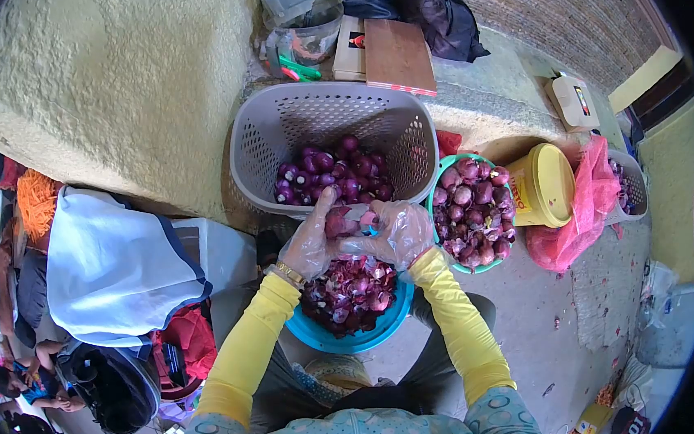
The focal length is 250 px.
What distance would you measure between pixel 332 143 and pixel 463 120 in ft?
1.412

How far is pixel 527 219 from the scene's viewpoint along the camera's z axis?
761 millimetres

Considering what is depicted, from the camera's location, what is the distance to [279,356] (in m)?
0.386

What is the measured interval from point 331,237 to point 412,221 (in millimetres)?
123

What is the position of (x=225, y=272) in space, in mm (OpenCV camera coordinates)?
(-294, 137, 553)

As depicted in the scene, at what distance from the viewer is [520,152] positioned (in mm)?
779

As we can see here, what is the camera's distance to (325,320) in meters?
0.746

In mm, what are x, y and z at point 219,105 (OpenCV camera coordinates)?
(-286, -254, 484)

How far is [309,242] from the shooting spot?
1.182ft

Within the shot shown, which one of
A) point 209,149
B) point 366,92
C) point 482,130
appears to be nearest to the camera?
point 209,149

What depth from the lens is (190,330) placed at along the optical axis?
0.407 metres

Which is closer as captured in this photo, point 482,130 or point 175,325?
point 175,325

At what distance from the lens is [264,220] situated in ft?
2.964

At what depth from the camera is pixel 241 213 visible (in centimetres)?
70.5

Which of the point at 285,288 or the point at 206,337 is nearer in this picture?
the point at 285,288

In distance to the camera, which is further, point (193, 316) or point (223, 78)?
point (223, 78)

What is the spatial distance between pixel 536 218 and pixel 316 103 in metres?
0.799

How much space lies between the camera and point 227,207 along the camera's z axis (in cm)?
60.9

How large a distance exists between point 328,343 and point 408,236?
0.485m

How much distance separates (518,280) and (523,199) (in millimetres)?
406

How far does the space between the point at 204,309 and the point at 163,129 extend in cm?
34.1

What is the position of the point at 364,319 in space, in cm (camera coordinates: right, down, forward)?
(5.8, 32.2, 75.0)

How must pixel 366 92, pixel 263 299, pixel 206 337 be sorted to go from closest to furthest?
pixel 263 299
pixel 206 337
pixel 366 92
